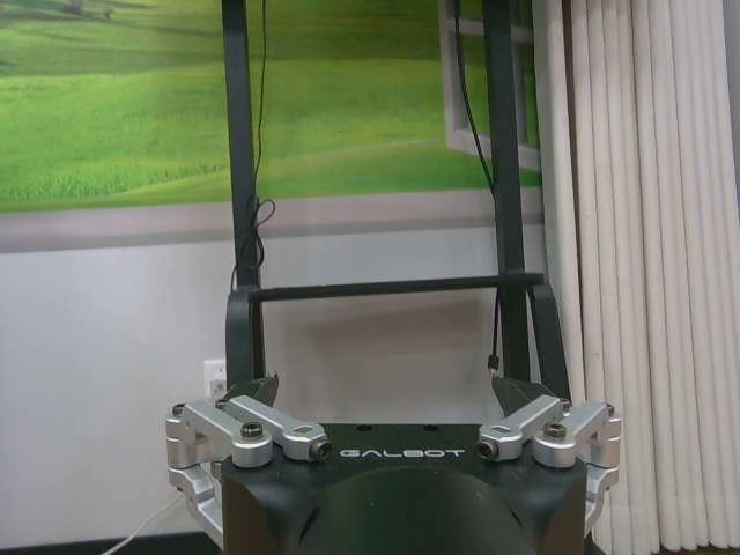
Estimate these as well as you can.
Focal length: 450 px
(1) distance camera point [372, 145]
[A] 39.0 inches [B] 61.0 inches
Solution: A
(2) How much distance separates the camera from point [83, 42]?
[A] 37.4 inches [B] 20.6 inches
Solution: A
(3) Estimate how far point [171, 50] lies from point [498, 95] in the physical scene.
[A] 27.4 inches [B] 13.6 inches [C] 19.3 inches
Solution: A
